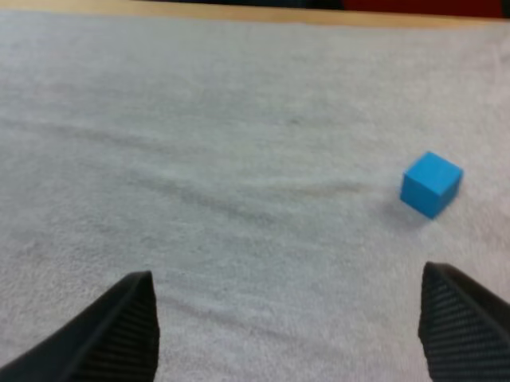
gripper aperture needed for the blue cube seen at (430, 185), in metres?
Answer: I'd estimate 0.053 metres.
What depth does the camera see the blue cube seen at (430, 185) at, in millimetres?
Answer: Around 441 millimetres.
